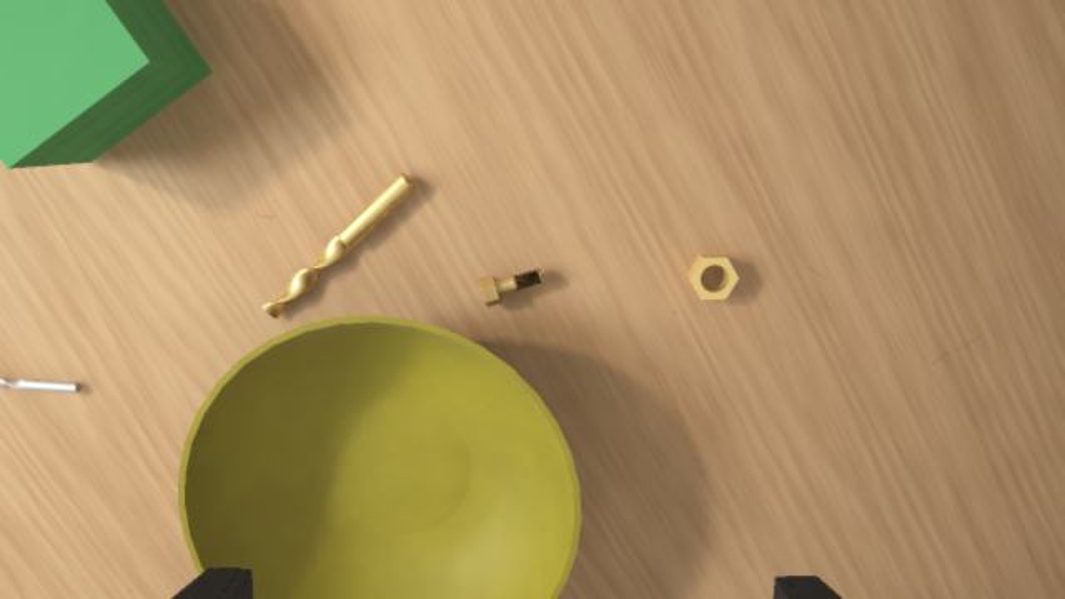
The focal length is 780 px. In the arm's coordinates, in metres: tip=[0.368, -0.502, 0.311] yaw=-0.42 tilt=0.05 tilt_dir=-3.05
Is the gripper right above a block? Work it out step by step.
Block: at (85, 75)
Going straight down, the gripper lands at: (543, 264)
Gap right in the image ≈ -0.178 m
Gap up in the image ≈ 0.078 m
Image right, in the arm's axes = (cos(yaw), sin(yaw)) = (cos(-0.42), sin(-0.42)) = (0.913, -0.408)
Image up, in the arm's axes = (-sin(yaw), cos(yaw)) = (0.408, 0.913)
Move = gap right × image right + gap up × image up = -0.178 × (0.913, -0.408) + 0.078 × (0.408, 0.913) = (-0.131, 0.144) m
Target = tip + move = (0.368, -0.502) + (-0.131, 0.144) = (0.237, -0.358) m
Distance to move = √((-0.131)² + 0.144²) = 0.195 m
Lined up (within 0.02 m)? 0.195 ≥ 0.02, so no
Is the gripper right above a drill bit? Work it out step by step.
Drill bit: at (345, 240)
Going straight down, the gripper lands at: (543, 264)
Gap right in the image ≈ -0.092 m
Gap up in the image ≈ 0.010 m
Image right, in the arm's axes = (cos(yaw), sin(yaw)) = (cos(-0.42), sin(-0.42)) = (0.913, -0.408)
Image up, in the arm's axes = (-sin(yaw), cos(yaw)) = (0.408, 0.913)
Move = gap right × image right + gap up × image up = -0.092 × (0.913, -0.408) + 0.010 × (0.408, 0.913) = (-0.080, 0.047) m
Target = tip + move = (0.368, -0.502) + (-0.080, 0.047) = (0.288, -0.455) m
Distance to move = √((-0.080)² + 0.047²) = 0.093 m
Lined up (within 0.02 m)? 0.093 ≥ 0.02, so no
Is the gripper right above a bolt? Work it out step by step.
Bolt: at (506, 285)
Going straight down, the gripper lands at: (543, 264)
Gap right in the image ≈ -0.017 m
Gap up in the image ≈ -0.009 m
Image right, in the arm's axes = (cos(yaw), sin(yaw)) = (cos(-0.42), sin(-0.42)) = (0.913, -0.408)
Image up, in the arm's axes = (-sin(yaw), cos(yaw)) = (0.408, 0.913)
Move = gap right × image right + gap up × image up = -0.017 × (0.913, -0.408) + (-0.009) × (0.408, 0.913) = (-0.019, -0.001) m
Target = tip + move = (0.368, -0.502) + (-0.019, -0.001) = (0.349, -0.503) m
Distance to move = √((-0.019)² + (-0.001)²) = 0.019 m
Lined up (within 0.02 m)? 0.019 < 0.02, so yes
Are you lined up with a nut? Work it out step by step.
Nut: at (726, 283)
Going straight down, the gripper lands at: (543, 264)
Gap right in the image ≈ 0.085 m
Gap up in the image ≈ -0.006 m
Image right, in the arm's axes = (cos(yaw), sin(yaw)) = (cos(-0.42), sin(-0.42)) = (0.913, -0.408)
Image up, in the arm's axes = (-sin(yaw), cos(yaw)) = (0.408, 0.913)
Move = gap right × image right + gap up × image up = 0.085 × (0.913, -0.408) + (-0.006) × (0.408, 0.913) = (0.075, -0.040) m
Target = tip + move = (0.368, -0.502) + (0.075, -0.040) = (0.443, -0.542) m
Distance to move = √(0.075² + (-0.040)²) = 0.085 m
Lined up (within 0.02 m)? 0.085 ≥ 0.02, so no
